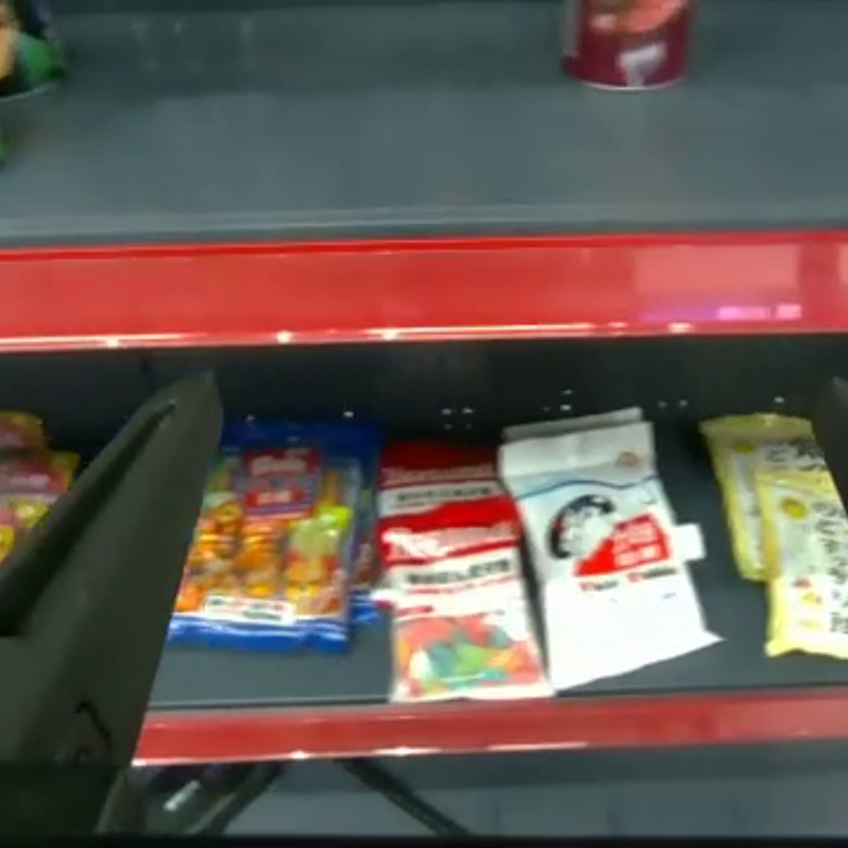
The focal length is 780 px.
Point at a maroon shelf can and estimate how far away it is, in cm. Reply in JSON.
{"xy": [625, 34], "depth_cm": 38.4}
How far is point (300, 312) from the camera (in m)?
0.307
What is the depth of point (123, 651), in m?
0.087
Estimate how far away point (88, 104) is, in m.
0.402
